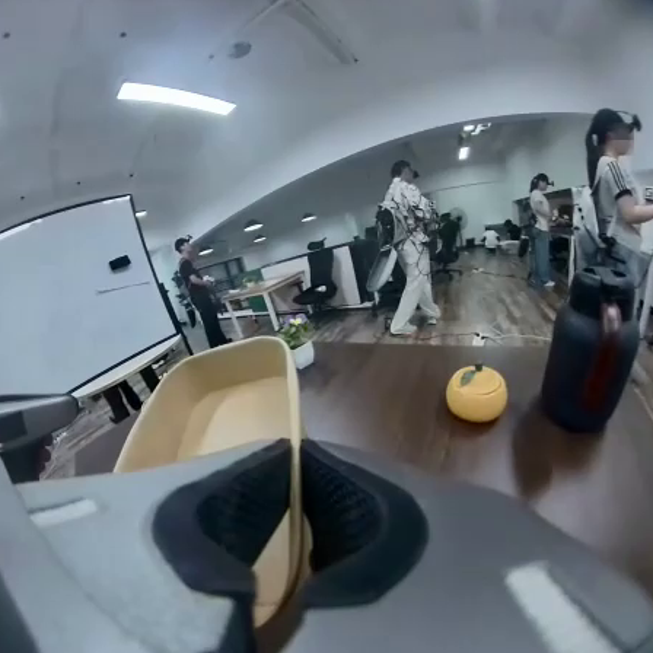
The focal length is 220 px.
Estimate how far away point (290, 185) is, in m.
3.033
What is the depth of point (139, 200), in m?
3.723
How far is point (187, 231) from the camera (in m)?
4.576
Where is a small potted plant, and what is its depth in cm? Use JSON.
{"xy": [298, 328], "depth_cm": 56.1}
